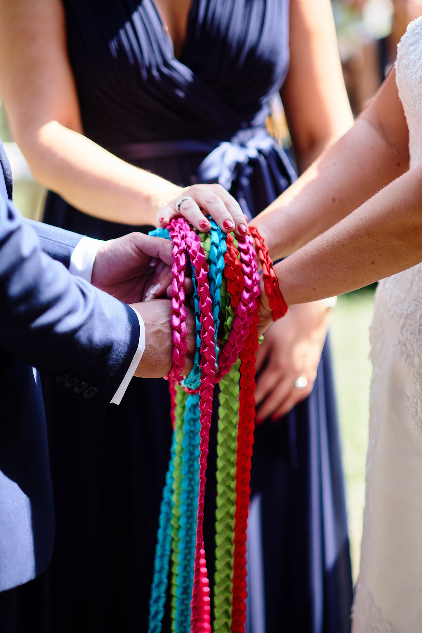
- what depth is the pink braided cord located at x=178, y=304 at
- 92.7 cm
